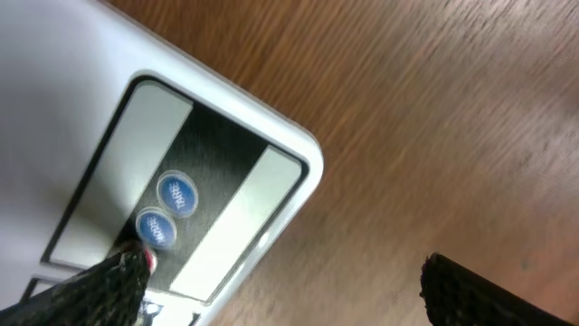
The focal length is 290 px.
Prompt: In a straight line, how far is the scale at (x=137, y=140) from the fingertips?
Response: approximately 6 cm

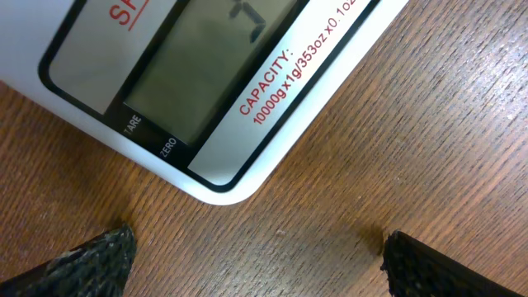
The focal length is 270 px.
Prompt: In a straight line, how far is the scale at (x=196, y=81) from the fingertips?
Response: approximately 6 cm

